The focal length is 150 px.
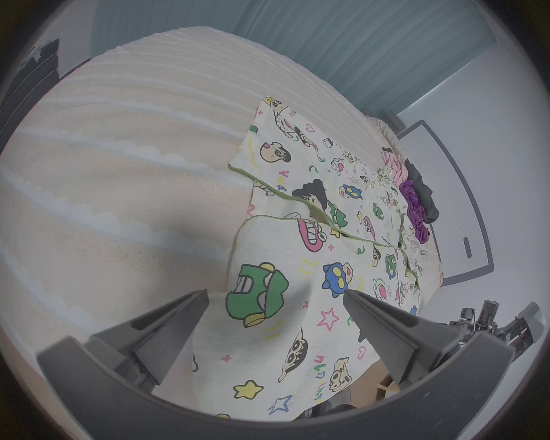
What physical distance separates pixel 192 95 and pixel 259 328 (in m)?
0.301

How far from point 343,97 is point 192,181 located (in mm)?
1202

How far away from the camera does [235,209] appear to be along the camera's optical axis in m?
0.134

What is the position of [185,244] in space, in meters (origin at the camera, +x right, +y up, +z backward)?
(-0.069, -0.019, -0.104)

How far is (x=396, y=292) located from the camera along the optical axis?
234 mm

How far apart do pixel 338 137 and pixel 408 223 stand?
1.146 feet

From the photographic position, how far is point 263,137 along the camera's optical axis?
19.2cm

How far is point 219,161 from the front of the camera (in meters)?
0.146

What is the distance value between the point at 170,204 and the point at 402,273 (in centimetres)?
44.2

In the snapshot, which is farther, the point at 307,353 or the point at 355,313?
the point at 307,353

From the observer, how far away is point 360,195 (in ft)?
0.832

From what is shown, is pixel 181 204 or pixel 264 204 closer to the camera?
pixel 181 204

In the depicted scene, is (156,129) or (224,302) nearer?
(224,302)

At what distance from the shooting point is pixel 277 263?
12.4cm

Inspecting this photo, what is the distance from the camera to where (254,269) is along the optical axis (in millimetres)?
113

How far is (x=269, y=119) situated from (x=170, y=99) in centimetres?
15.4

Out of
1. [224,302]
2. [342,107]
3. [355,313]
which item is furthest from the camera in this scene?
[342,107]

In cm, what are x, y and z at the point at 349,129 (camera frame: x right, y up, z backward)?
(28.8, 34.6, -47.6)

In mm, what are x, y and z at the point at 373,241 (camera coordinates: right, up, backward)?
(171, -37, -227)

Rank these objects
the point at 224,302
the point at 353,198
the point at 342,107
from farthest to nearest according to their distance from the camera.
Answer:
the point at 342,107, the point at 353,198, the point at 224,302

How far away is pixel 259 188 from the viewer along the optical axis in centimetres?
15.2

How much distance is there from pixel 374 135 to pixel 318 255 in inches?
38.91

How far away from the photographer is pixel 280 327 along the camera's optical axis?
0.343 ft
